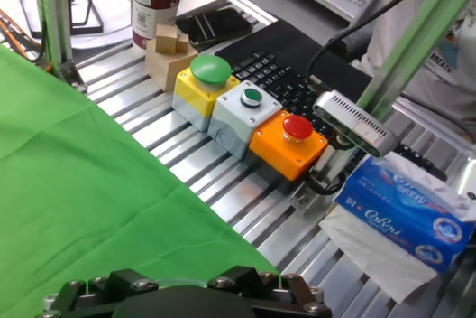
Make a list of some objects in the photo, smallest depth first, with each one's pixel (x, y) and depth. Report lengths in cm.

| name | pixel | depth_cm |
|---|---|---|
| blue tissue pack | [383, 199] | 48.0 |
| wooden block | [166, 37] | 61.1 |
| wooden block | [182, 43] | 63.1 |
| black keyboard | [403, 150] | 63.4 |
| wooden block | [163, 69] | 63.6 |
| black keyboard | [288, 87] | 69.1 |
| black smartphone | [210, 28] | 79.4 |

